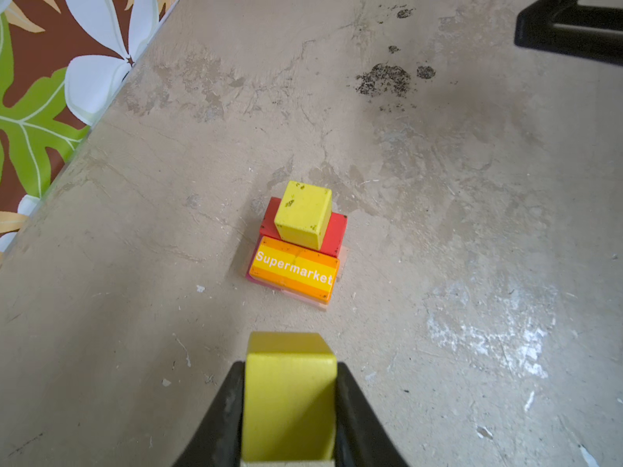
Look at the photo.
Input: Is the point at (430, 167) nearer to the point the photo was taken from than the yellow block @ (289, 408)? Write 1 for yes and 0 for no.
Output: 0
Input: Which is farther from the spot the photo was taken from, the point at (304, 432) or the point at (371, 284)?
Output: The point at (371, 284).
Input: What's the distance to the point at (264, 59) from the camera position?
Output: 32 centimetres.
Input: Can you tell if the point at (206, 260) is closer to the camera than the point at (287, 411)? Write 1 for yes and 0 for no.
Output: 0
